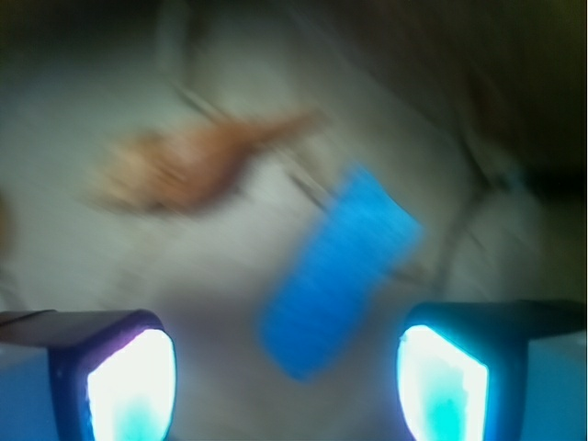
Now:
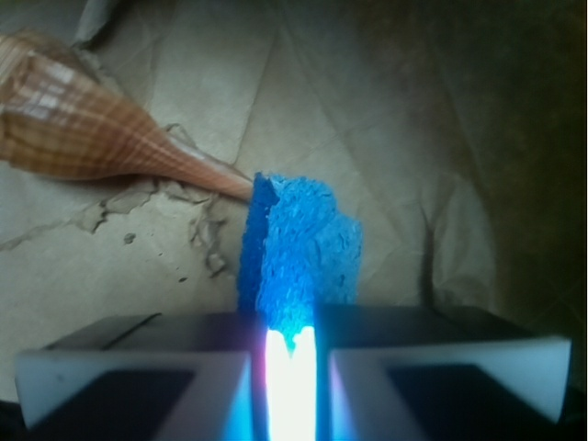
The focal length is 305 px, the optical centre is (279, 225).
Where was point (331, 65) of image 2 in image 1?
[341, 18]
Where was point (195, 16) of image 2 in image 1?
[234, 22]
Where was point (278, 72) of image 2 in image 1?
[305, 38]
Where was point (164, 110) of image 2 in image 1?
[241, 95]
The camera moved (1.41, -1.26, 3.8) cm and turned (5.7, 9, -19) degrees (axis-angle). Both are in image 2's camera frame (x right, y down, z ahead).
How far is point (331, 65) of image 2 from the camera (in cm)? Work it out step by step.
In image 1: (341, 18)
Lens distortion: too large to triangulate
Depth: about 9.7 cm
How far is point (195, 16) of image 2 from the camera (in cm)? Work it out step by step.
In image 1: (234, 22)
Lens distortion: too large to triangulate
Depth: about 8.7 cm
